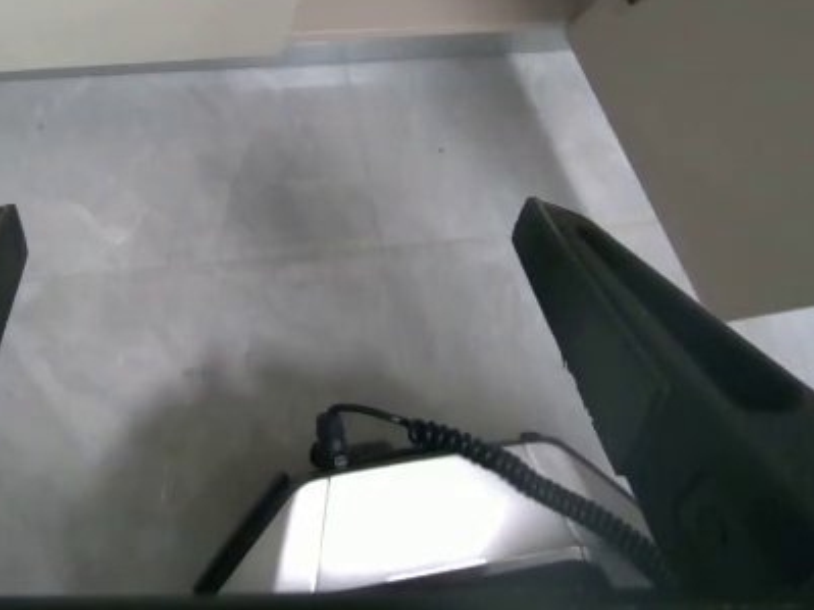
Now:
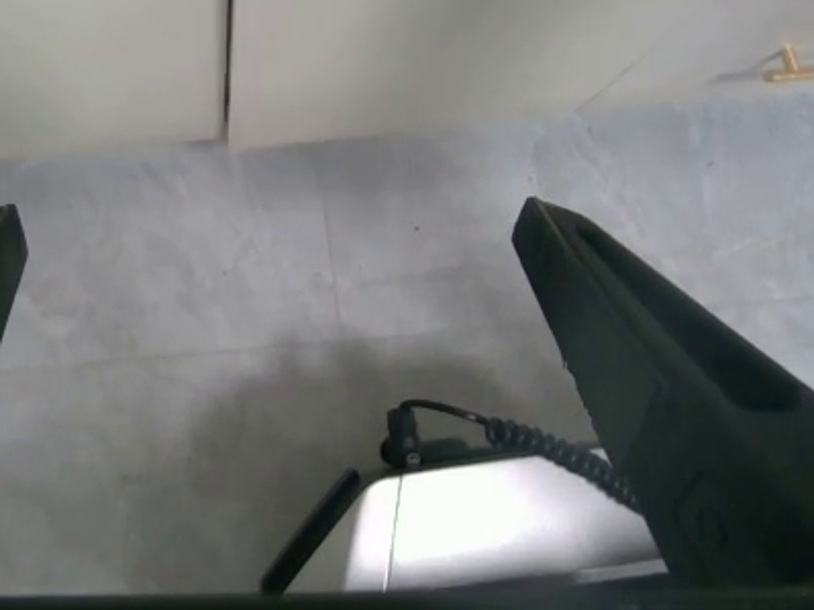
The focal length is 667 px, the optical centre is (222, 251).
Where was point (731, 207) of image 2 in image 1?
hidden
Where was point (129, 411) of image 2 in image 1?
[190, 313]
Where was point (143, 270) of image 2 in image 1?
[195, 185]
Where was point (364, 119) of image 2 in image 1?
[405, 39]
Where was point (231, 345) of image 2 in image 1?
[281, 252]
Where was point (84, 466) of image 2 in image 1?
[150, 364]
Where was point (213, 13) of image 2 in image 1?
out of view
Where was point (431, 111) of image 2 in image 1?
[462, 34]
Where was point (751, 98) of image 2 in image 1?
hidden
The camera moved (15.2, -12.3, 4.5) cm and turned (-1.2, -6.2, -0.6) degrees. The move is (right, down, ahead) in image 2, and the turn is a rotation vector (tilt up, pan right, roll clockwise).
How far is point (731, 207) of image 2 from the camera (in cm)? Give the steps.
Match in image 1: hidden, so can't triangulate
Depth ~ 83.0 cm
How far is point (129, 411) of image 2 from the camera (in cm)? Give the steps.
Match in image 1: (190, 313)
Lens distortion: small
Without the rotation = (190, 313) rotated by (1.2, 6.2, 0.6) degrees = (262, 299)
Disparity in x = 262 - 129 = 133 px
Pixels from centre = 262 - 222 = 40 px
Depth = (focal length * move right - pixels from centre * move ahead) / disparity = (667 * 15.2 - 40 * 4.5) / 133 = (10138.4 - 180) / 133 = 9958.4 / 133 = 74.9 cm
